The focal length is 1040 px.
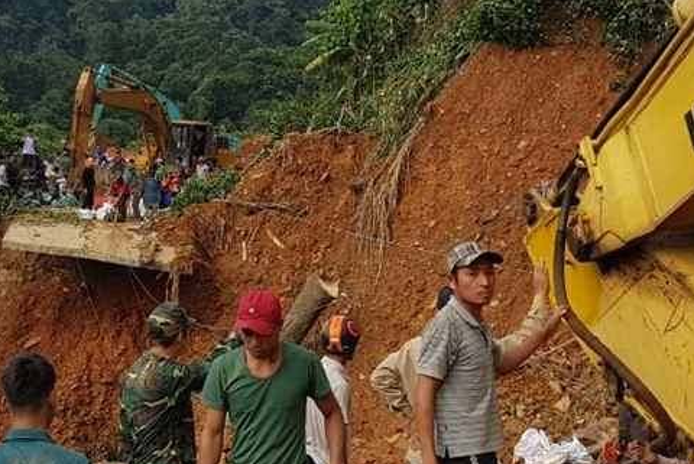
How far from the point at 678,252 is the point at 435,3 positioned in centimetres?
1075

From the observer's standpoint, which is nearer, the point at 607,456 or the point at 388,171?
the point at 607,456

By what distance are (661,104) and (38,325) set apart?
978 centimetres

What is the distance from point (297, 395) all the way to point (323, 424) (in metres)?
1.18

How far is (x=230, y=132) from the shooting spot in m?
33.2

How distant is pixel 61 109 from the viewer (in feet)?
130

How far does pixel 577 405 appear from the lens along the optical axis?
8210mm

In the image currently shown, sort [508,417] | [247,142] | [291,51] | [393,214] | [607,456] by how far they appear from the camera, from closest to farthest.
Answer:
[607,456], [508,417], [393,214], [247,142], [291,51]

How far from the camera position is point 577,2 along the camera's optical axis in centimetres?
1130

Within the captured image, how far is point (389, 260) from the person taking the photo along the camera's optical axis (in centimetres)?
1066

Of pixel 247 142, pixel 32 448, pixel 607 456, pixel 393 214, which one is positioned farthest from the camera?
pixel 247 142

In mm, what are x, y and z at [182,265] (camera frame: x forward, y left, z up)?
(11402, 1821, -369)

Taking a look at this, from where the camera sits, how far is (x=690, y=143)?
3.02 meters

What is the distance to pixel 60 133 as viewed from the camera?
109 ft

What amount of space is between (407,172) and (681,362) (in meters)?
8.04

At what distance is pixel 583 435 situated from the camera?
6682 millimetres

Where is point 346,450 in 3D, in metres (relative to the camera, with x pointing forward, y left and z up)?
(4.18, 0.00, -0.88)

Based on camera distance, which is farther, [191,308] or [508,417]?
[191,308]

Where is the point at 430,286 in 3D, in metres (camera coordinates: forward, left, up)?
(10.22, -0.81, -0.54)

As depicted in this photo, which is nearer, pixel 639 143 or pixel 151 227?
pixel 639 143

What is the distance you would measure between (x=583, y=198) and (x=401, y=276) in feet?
22.5

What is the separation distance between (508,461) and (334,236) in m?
4.11

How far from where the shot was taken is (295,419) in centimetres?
401
